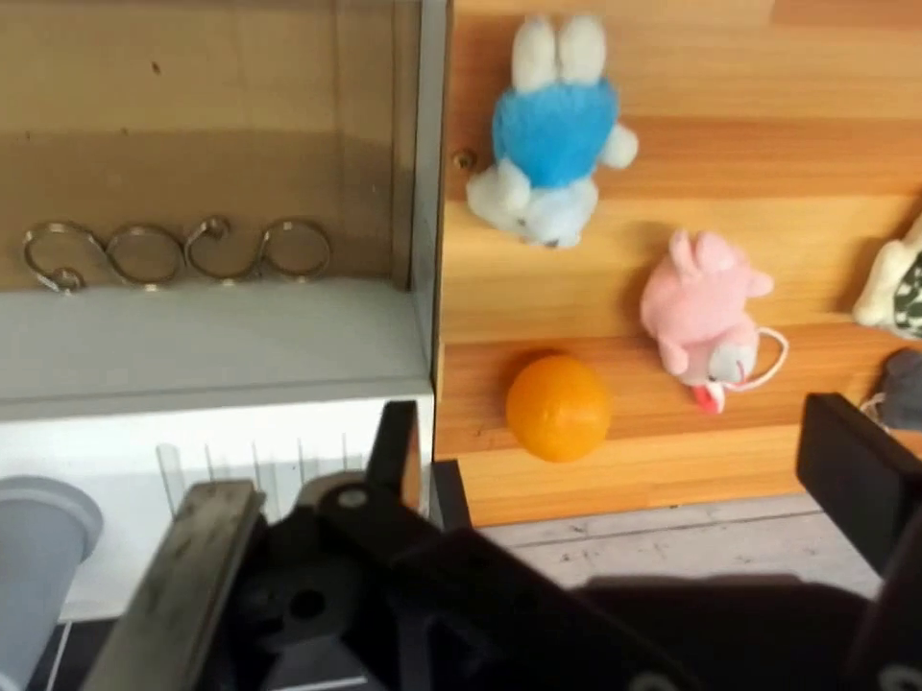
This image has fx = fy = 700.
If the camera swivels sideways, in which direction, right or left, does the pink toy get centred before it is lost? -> Right.
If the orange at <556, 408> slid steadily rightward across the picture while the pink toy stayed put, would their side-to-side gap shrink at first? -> Yes.
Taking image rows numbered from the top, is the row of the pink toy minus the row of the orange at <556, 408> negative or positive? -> Negative.
